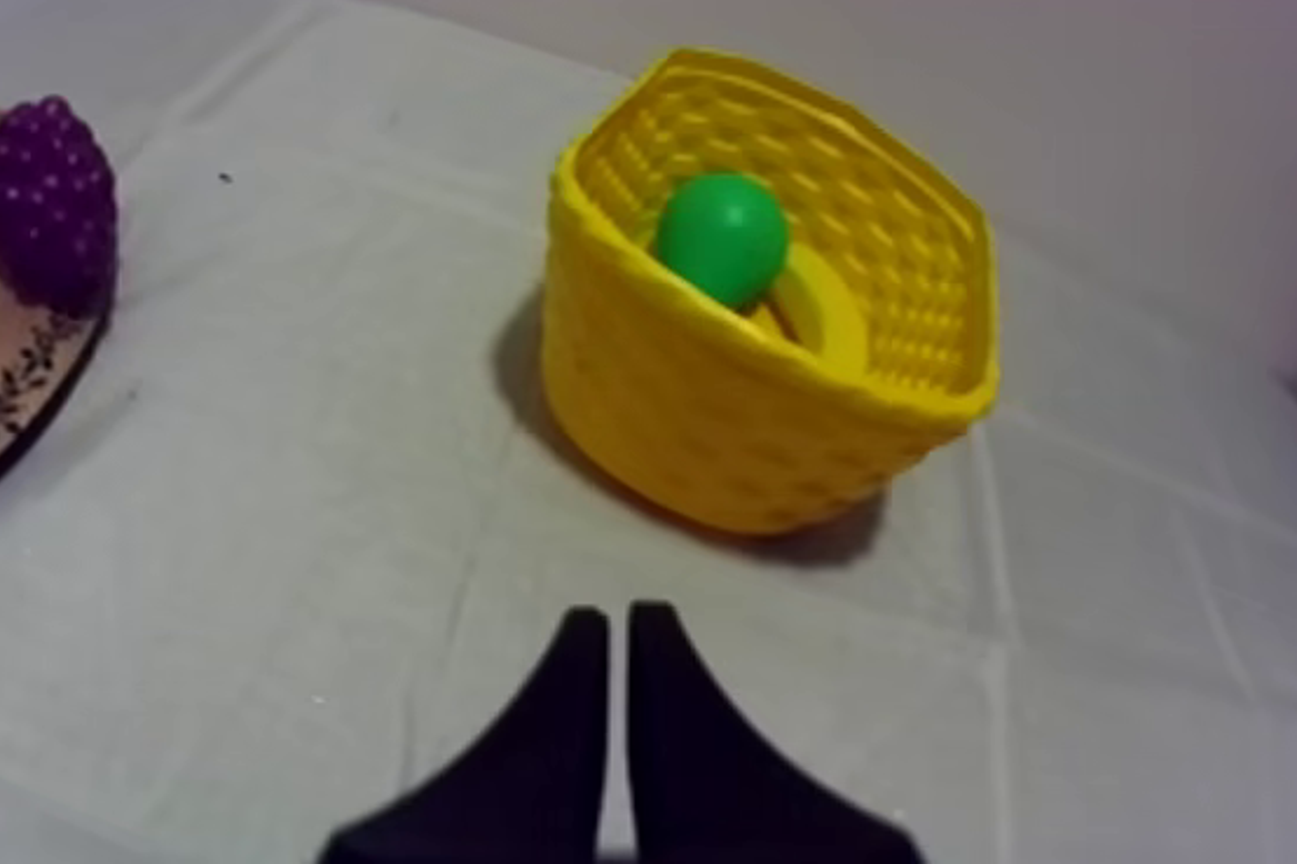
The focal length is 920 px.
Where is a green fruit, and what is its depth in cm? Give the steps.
Pixel: (722, 237)
Edges: (669, 195), (780, 269)
Apparent span = √((780 − 669)² + (269 − 195)²) = 133 px
Real span ≈ 6.3 cm
Depth = focal length × real span / apparent span = 920 × 6.3 / 133 = 43.6 cm
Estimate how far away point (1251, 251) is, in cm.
64.0
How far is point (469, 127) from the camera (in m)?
0.491
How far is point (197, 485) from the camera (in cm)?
28.5
